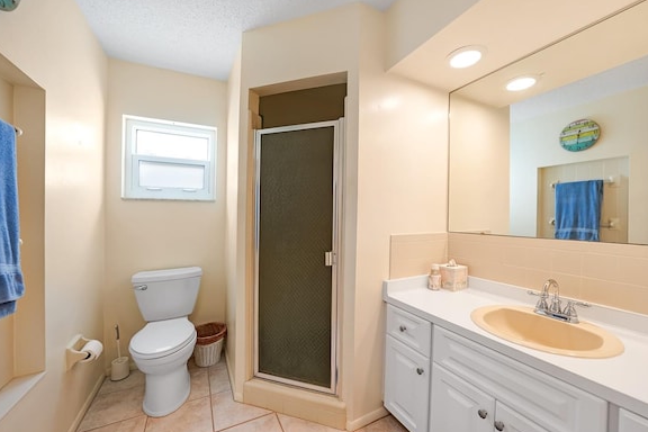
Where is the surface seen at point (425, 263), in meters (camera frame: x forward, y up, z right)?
(1.65, -0.31, 0.67)

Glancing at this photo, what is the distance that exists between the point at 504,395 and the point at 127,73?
308cm

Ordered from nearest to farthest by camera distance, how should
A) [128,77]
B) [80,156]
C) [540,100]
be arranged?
[540,100] < [80,156] < [128,77]

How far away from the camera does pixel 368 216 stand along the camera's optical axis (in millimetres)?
1477

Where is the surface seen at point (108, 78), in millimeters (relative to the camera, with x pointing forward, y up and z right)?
(2074, 1052, -1634)

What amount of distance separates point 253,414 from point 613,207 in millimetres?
2233

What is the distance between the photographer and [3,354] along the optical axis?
1195 mm

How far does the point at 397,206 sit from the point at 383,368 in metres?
1.00

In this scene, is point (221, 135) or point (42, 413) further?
point (221, 135)

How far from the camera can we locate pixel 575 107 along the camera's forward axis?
1.24m

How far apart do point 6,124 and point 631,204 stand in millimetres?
2565

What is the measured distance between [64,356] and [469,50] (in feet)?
8.77

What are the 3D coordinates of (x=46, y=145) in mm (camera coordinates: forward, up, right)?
(1324, 339, -1332)

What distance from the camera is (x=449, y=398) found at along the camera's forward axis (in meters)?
1.12

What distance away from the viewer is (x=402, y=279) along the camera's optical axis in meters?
1.56

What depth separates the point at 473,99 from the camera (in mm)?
1667

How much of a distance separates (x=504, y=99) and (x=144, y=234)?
2.76 meters

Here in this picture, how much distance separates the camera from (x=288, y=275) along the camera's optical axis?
173cm

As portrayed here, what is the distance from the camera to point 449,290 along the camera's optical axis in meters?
1.55

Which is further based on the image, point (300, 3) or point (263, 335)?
point (263, 335)

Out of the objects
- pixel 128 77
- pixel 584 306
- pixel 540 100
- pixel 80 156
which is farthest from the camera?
pixel 128 77

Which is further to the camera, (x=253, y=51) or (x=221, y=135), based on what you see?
(x=221, y=135)

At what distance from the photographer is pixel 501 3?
0.99 meters
